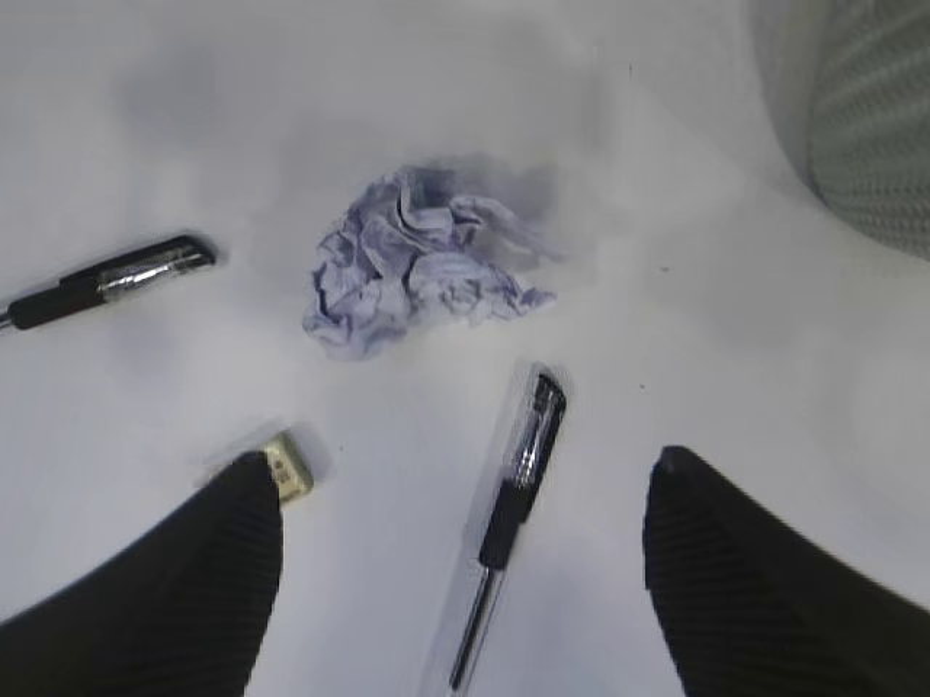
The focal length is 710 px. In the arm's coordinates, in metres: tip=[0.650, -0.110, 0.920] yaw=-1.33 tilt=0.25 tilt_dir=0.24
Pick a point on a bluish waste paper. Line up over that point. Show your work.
Bluish waste paper: at (414, 254)
Going straight down, the gripper lands at: (454, 328)
Offset right in the image ≈ -0.012 m
Offset up in the image ≈ 0.029 m
Image right, in the arm's axes = (cos(yaw), sin(yaw)) = (cos(-1.33), sin(-1.33)) = (0.238, -0.971)
Image up, in the arm's axes = (-sin(yaw), cos(yaw)) = (0.971, 0.238)
Move = offset right * image right + offset up * image up = -0.012 * (0.238, -0.971) + 0.029 * (0.971, 0.238) = (0.025, 0.019) m
Target = tip + move = (0.650, -0.110) + (0.025, 0.019) = (0.675, -0.091) m
Length of the move = sqrt(0.025^2 + 0.019^2) = 0.031 m
Lined up to begin with (within 0.02 m)? 0.031 >= 0.02, so no
